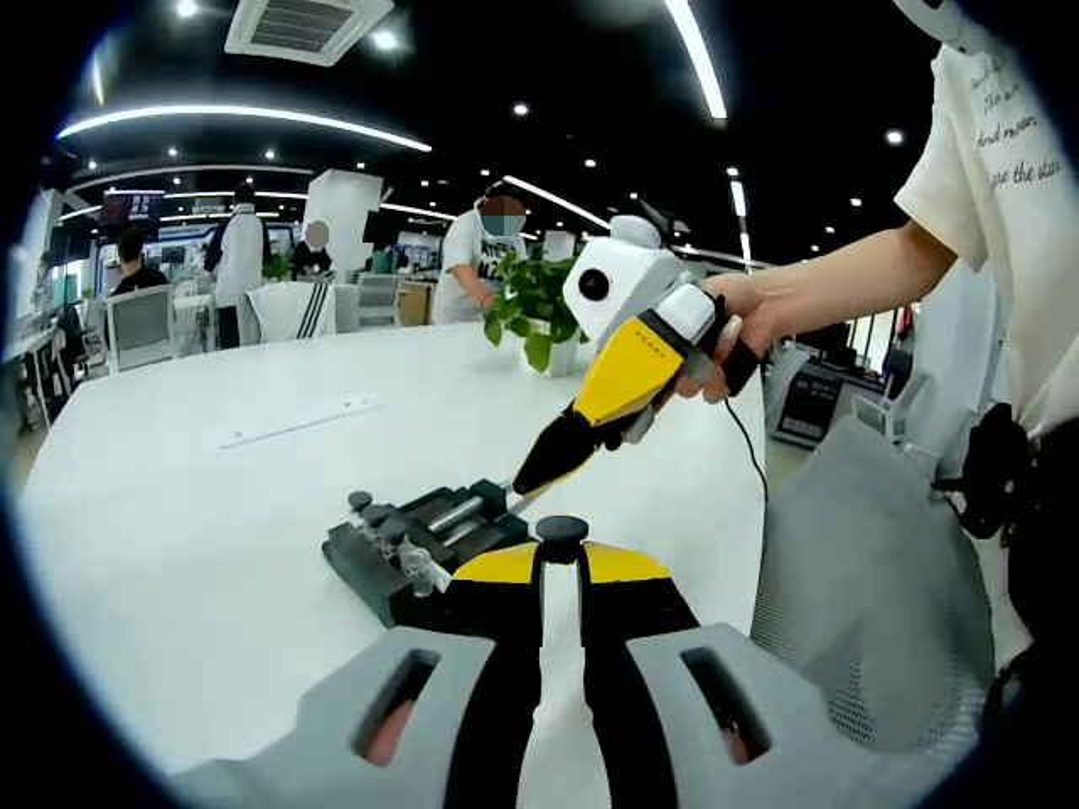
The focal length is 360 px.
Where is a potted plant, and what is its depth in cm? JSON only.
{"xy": [530, 307], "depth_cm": 76.4}
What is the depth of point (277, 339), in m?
0.799
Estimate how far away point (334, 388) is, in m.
0.566
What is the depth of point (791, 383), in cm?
259.6
